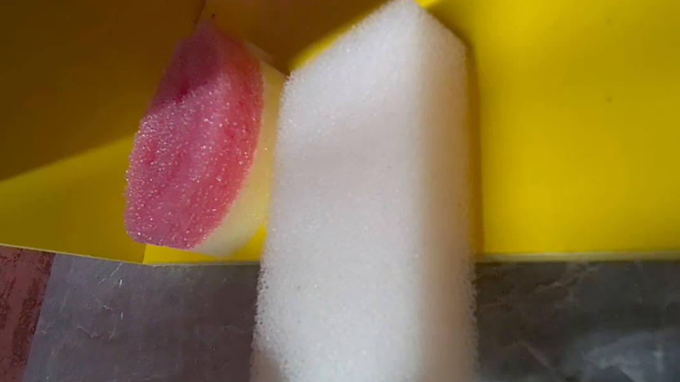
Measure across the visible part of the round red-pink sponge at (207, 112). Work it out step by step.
Real span ≈ 9.6 cm
Edge pixels: (189, 251), (219, 29)
Apparent span = √((219 - 189)² + (251 - 29)²) = 224 px
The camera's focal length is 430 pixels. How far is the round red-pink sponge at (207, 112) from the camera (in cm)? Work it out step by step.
Distance from the camera = focal length · real span / apparent span = 430 · 9.6 / 224 = 18.4 cm
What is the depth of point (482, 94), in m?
0.136
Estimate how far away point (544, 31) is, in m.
0.127
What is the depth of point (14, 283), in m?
0.519
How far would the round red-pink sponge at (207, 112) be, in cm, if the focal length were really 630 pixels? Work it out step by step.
Distance from the camera = focal length · real span / apparent span = 630 · 9.6 / 224 = 27.0 cm
